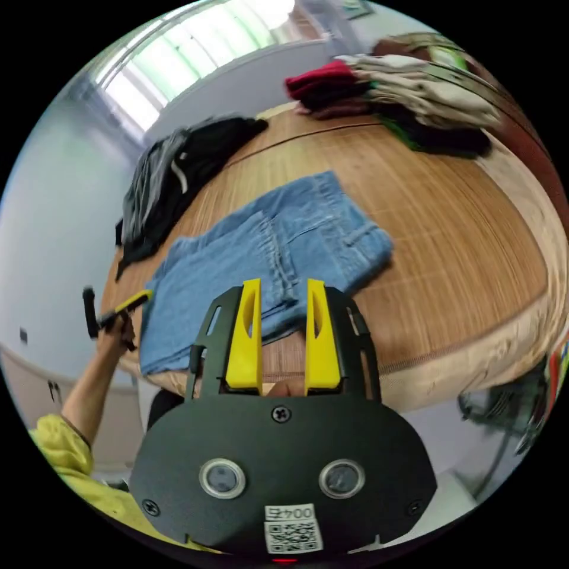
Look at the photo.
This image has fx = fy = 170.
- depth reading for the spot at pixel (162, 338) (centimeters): 28.5
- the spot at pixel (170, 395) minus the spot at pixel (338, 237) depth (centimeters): 8.8
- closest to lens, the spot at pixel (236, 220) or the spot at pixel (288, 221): spot at pixel (288, 221)
